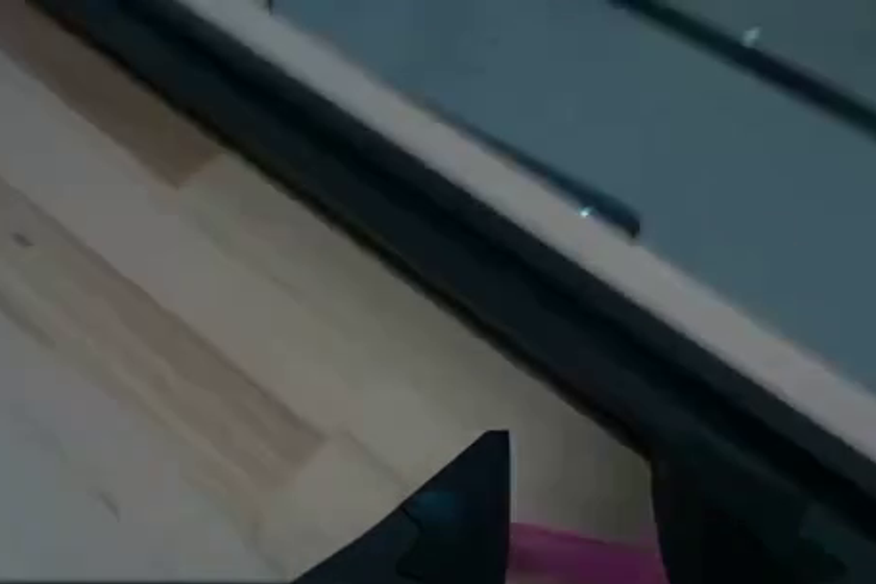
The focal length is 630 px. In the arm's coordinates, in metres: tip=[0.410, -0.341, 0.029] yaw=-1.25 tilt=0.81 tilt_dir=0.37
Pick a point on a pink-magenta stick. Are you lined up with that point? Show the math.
Pink-magenta stick: pixel (579, 561)
Going straight down, the gripper lands at: (579, 489)
Error right in the picture ~ -0.001 m
Error up in the picture ~ -0.015 m
Picture right, in the arm's axes = (cos(yaw), sin(yaw)) = (cos(-1.25), sin(-1.25)) = (0.315, -0.949)
Picture up, in the arm's axes = (-sin(yaw), cos(yaw)) = (0.949, 0.315)
Move = error right * picture right + error up * picture up = -0.001 * (0.315, -0.949) + (-0.015) * (0.949, 0.315) = (-0.015, -0.004) m
Target = tip + move = (0.410, -0.341) + (-0.015, -0.004) = (0.395, -0.345) m
Length of the move = sqrt((-0.015)**2 + (-0.004)**2) = 0.016 m
Lined up (within 0.02 m)? 0.016 < 0.02, so yes
